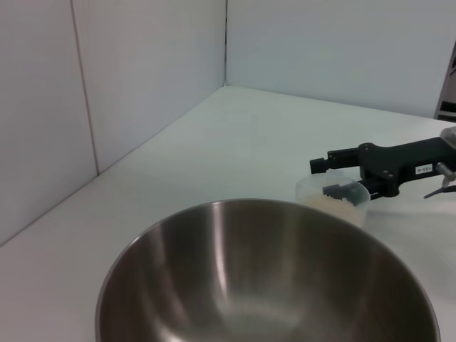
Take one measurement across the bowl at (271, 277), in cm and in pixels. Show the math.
Physical span ≈ 21.1 cm
Edge pixels: (110, 270), (410, 270)
Span in pixels = 410 − 110 = 300 px
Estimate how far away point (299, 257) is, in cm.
38.8
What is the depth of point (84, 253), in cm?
45.6
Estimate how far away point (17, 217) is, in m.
0.475
